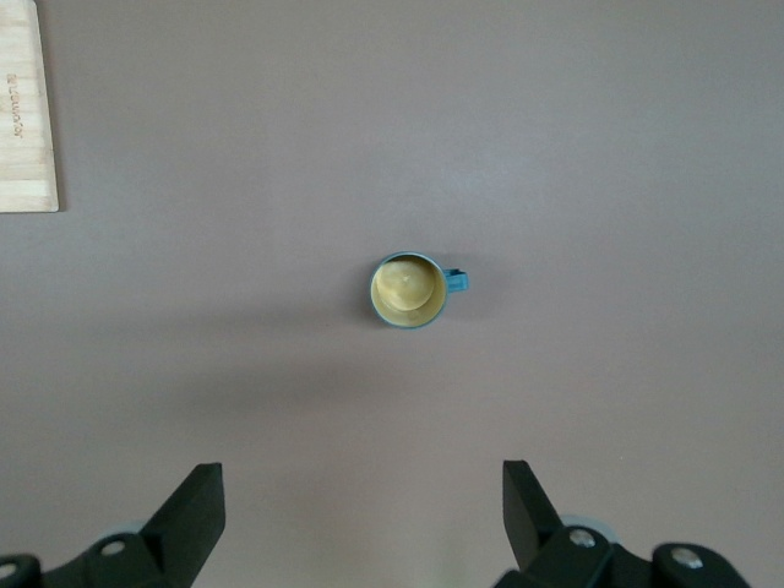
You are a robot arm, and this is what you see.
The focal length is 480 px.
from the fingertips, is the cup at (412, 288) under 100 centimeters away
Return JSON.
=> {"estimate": true}
